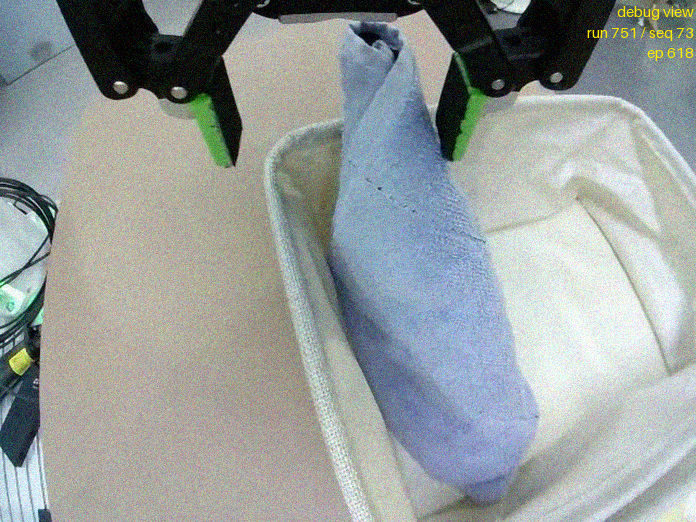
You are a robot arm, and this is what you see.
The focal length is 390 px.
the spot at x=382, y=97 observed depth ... 5.4 in
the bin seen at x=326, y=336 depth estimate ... 6.1 in
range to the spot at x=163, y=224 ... 13.6 in
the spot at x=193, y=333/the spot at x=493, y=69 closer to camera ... the spot at x=493, y=69
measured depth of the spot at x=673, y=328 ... 9.4 in
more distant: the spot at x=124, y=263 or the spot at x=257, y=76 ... the spot at x=257, y=76
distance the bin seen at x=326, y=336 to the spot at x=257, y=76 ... 16.1 in
